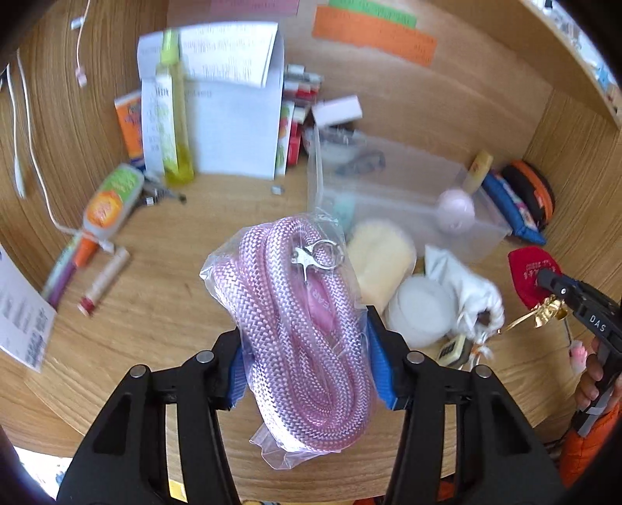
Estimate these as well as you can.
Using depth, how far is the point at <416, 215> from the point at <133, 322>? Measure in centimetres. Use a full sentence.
The distance from the point at <416, 215> to the point at <133, 322> is 28.0 centimetres.

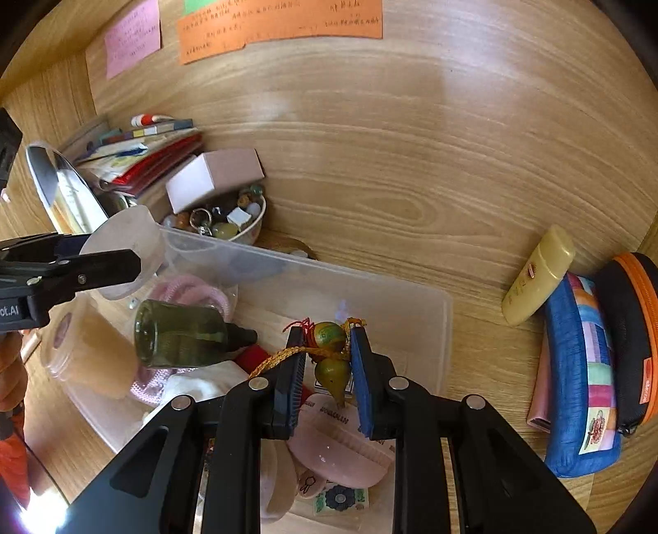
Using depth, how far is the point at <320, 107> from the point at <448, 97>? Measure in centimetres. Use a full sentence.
The distance from the point at <320, 107> to the point at <448, 97> is 10.4 centimetres.

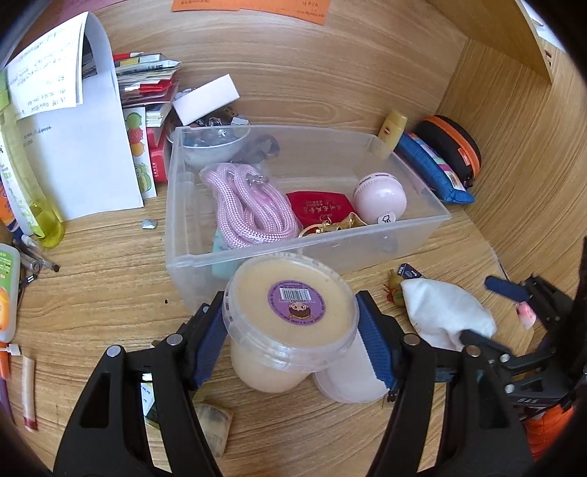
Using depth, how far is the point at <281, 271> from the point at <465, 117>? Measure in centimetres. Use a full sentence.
The distance from the point at <281, 271> to the point at <465, 117> is 48.8 centimetres.

